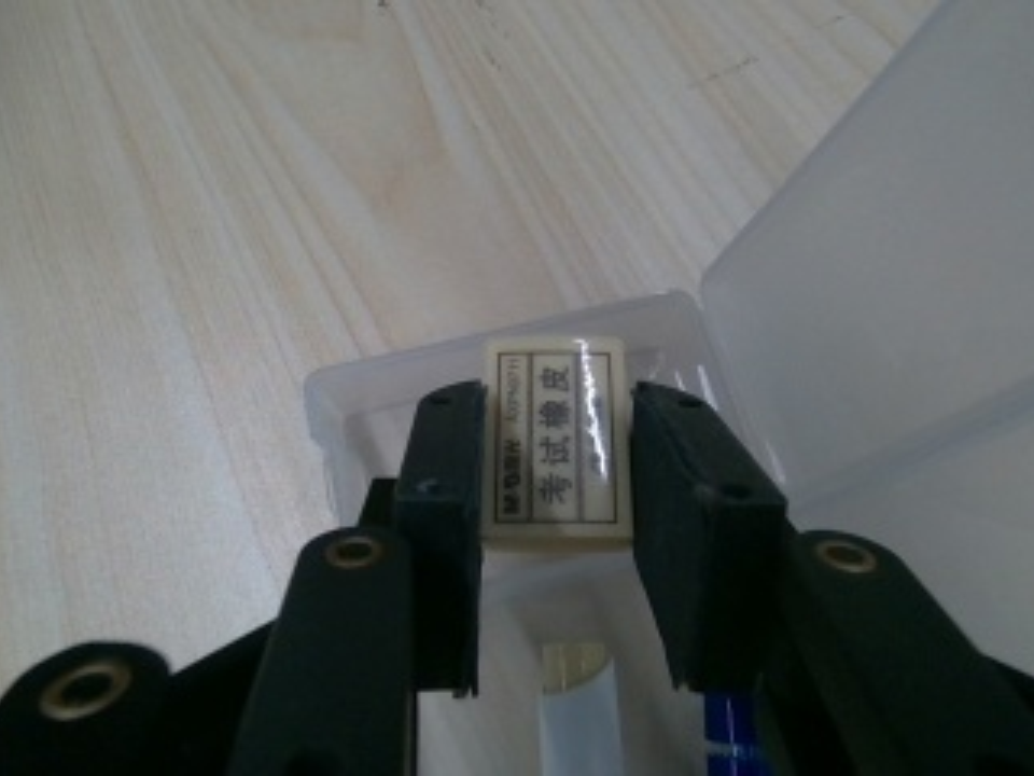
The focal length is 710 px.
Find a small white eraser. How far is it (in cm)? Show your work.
Pixel: (557, 425)
Endpoints: (557, 337), (557, 548)
Size in pixels = 548 - 337 = 211 px
Actual size ≈ 2.9 cm
Distance from the camera = focal length * actual size / size in pixels = 710 * 2.9 / 211 = 9.8 cm
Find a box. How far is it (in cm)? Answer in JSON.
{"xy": [919, 337], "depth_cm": 8.7}
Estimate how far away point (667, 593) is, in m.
0.076
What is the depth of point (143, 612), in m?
0.130
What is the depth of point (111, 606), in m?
0.131
